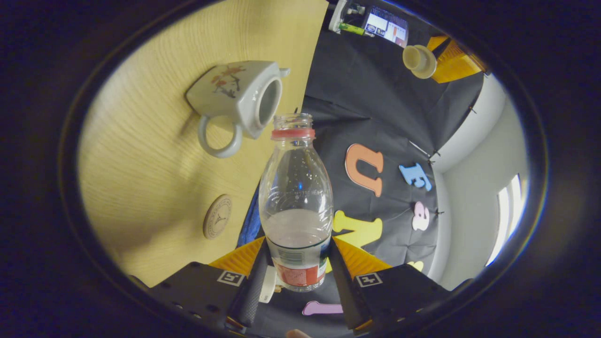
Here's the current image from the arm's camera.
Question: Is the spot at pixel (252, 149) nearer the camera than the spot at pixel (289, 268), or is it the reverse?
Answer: The spot at pixel (289, 268)

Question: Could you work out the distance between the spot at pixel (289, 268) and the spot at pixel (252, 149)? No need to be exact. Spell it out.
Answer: Three hundred fifty-one millimetres

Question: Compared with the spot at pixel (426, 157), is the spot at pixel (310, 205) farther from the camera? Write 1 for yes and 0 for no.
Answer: 0

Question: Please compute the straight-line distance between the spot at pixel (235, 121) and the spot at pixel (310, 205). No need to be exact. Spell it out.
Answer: One hundred millimetres

